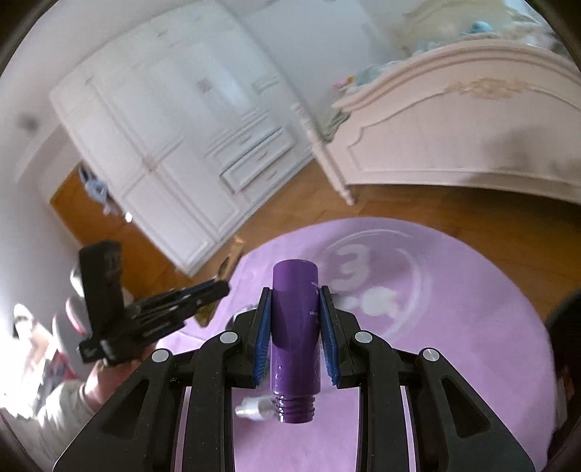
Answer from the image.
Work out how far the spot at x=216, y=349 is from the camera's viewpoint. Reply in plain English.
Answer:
The distance from the camera to the spot at x=216, y=349 is 2.8 in.
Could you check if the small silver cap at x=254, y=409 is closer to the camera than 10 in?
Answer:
yes
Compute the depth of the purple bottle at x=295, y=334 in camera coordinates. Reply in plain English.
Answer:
The z-distance from the camera to the purple bottle at x=295, y=334 is 3.9 in.
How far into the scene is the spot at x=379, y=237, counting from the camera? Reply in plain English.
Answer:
From the look of it, the spot at x=379, y=237 is 9.8 in from the camera.
